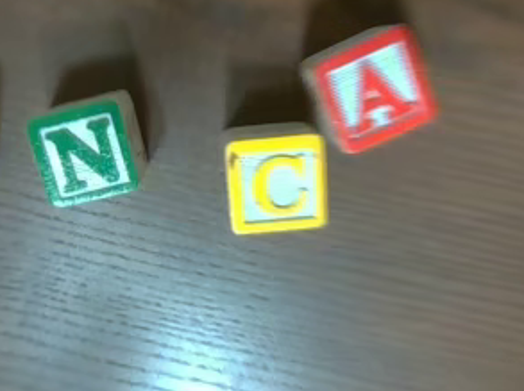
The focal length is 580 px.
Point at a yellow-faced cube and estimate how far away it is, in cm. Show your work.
Pixel: (274, 154)
Opposite edges: (227, 182), (325, 174)
Span in pixels = √((325 − 227)² + (182 − 174)²) = 98 px
True span ≈ 3.0 cm
Depth = focal length × true span ÷ span in pixels = 580 × 3.0 ÷ 98 = 17.8 cm
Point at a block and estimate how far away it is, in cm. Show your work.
Pixel: (365, 77)
Opposite edges: (317, 109), (422, 69)
Span in pixels = √((422 − 317)² + (109 − 69)²) = 112 px
True span ≈ 3.3 cm
Depth = focal length × true span ÷ span in pixels = 580 × 3.3 ÷ 112 = 17.1 cm
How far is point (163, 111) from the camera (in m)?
0.204
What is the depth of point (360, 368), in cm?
23.6
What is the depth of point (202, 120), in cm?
20.5
